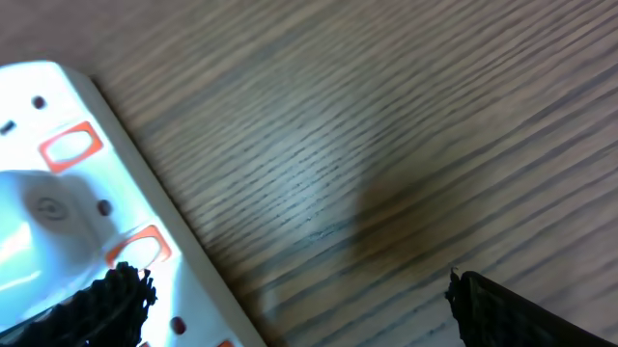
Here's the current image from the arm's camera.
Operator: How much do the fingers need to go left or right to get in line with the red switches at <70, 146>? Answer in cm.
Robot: left: 9.9
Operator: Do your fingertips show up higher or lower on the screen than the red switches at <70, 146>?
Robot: lower
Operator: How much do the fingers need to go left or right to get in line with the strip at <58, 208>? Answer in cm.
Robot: left: 8.4
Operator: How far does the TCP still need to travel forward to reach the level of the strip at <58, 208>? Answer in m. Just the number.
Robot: 0.018
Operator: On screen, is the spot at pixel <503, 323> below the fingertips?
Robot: yes
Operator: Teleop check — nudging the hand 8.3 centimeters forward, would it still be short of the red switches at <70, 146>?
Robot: no
